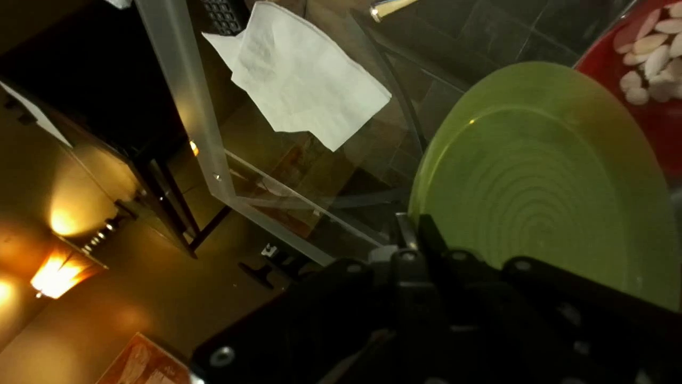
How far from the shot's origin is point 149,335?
8.202 feet

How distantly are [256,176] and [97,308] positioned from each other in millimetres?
2293

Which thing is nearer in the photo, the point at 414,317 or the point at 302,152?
the point at 414,317

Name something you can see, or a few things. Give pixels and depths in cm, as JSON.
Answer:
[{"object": "yellow plate", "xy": [533, 176], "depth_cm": 19.9}]

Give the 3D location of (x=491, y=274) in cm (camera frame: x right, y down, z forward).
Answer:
(4.5, 2.4, 11.9)

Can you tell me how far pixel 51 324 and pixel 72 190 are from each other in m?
0.924

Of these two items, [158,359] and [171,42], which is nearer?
[171,42]

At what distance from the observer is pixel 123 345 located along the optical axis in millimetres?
2469

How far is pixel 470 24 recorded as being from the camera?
0.328m

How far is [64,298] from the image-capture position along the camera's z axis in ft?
8.193

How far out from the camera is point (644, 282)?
0.206 meters

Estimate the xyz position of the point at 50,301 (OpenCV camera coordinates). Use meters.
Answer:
(-1.854, 0.680, 2.480)

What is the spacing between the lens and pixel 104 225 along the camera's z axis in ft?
8.739

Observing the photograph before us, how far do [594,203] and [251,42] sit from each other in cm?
37.1

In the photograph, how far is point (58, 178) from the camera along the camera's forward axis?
2067mm

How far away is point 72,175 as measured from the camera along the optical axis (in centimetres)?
213.4

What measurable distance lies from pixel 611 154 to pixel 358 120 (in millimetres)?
302

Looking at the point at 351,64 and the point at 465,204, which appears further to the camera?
the point at 351,64
